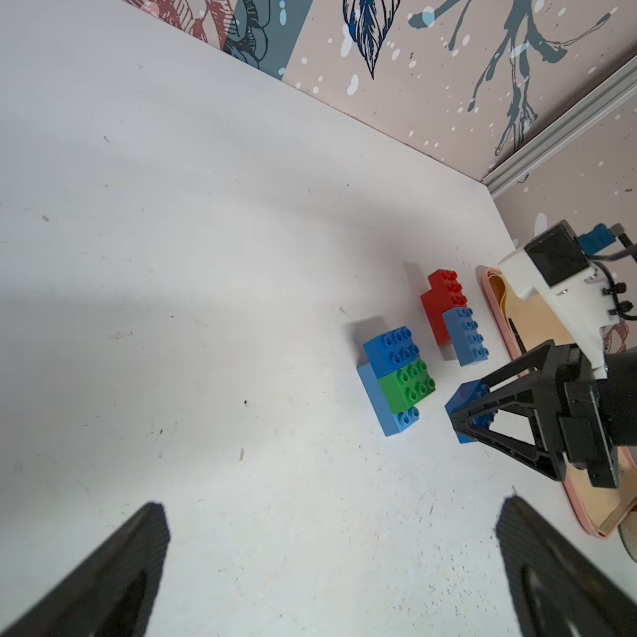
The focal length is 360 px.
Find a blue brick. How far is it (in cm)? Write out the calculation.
Location: (460, 324)
Edge pixels: (454, 308), (476, 362)
Apparent size = √((476 − 454)² + (362 − 308)²) = 58 px
Real size ≈ 6.3 cm
Depth = focal length × real size / apparent size = 360 × 6.3 / 58 = 39.1 cm
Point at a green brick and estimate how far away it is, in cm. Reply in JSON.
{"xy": [407, 386], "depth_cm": 31.6}
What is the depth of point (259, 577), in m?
0.22
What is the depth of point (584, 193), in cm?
72.7
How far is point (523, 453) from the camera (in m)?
0.25
